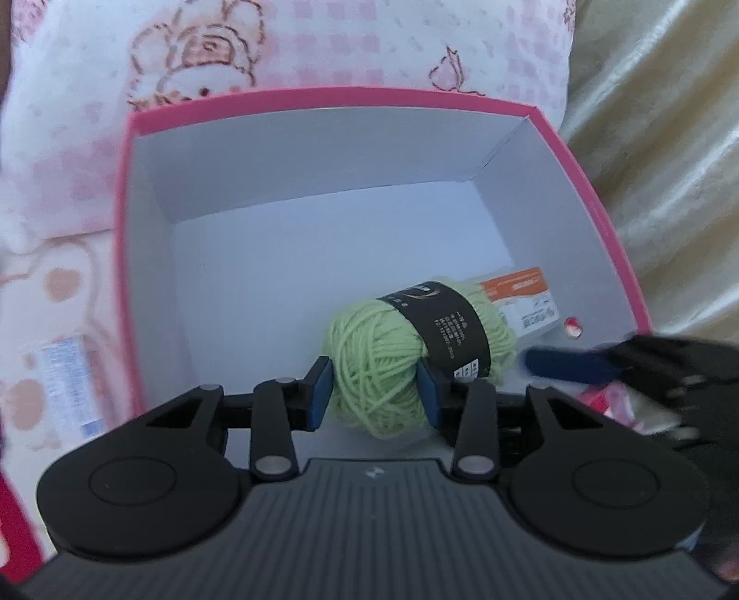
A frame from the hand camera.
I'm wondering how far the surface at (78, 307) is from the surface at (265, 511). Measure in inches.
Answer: 9.1 inches.
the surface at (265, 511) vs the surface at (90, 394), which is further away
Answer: The surface at (90, 394).
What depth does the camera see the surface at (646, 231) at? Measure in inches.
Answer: 16.8 inches.
